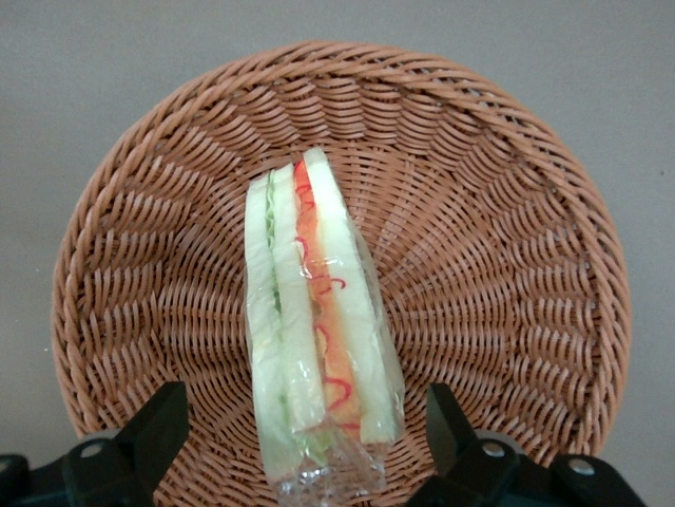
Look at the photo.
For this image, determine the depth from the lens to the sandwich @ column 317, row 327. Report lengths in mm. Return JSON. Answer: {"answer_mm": 150}
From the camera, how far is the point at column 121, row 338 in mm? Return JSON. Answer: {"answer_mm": 232}
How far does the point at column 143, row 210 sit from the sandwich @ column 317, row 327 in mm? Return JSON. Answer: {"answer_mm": 129}
